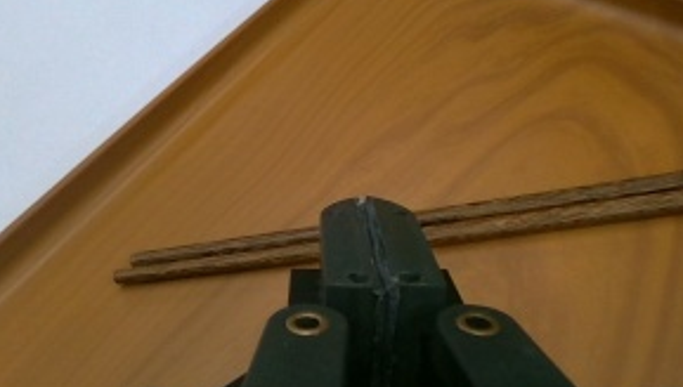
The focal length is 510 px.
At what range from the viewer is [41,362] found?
143 mm

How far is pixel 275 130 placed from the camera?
0.190 metres

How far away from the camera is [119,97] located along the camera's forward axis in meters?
0.206

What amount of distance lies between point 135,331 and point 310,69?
0.391 ft

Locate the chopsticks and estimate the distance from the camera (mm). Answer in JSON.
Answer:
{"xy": [471, 218], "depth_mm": 167}

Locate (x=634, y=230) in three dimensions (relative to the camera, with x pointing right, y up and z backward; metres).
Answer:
(0.091, -0.012, -0.164)

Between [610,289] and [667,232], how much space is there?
0.029 m

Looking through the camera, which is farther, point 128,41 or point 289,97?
point 128,41

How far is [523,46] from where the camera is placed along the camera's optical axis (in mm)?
212

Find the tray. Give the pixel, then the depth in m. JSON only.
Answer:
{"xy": [166, 319], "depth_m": 0.150}

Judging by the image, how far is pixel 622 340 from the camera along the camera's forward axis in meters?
0.145

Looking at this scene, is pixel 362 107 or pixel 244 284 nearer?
pixel 244 284

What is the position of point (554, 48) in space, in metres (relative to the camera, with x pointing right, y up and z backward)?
(0.084, 0.058, -0.211)

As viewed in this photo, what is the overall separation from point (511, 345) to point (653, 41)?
194 mm

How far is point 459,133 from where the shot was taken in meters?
0.188

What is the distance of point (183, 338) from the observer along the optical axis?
14.6 centimetres

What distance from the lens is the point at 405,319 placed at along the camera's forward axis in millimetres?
78

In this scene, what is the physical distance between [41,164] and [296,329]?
0.534 ft

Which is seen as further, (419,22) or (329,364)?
(419,22)
